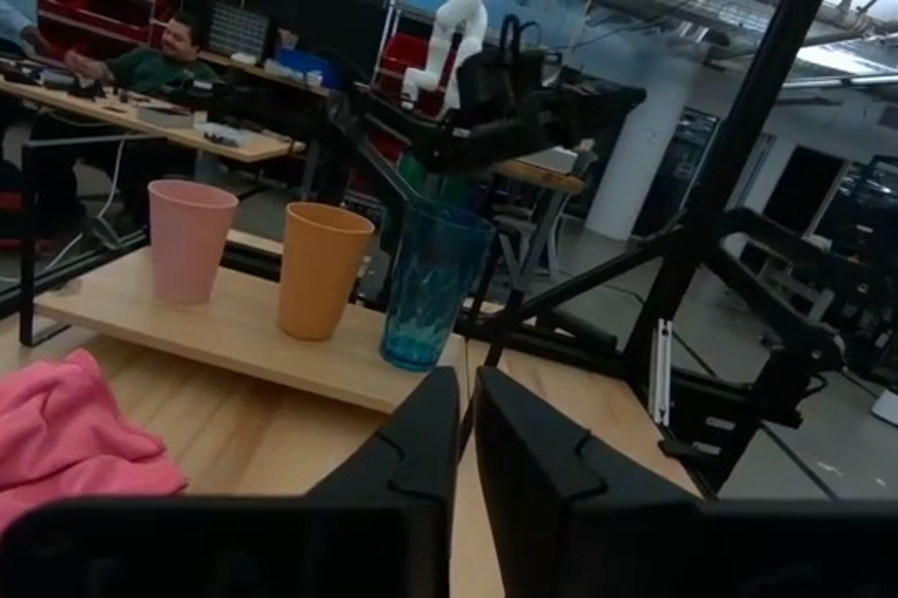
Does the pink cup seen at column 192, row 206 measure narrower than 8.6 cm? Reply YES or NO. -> YES
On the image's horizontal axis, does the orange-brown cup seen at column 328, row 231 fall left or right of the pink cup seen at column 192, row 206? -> Right
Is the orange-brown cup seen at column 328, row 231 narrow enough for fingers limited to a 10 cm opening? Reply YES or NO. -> YES
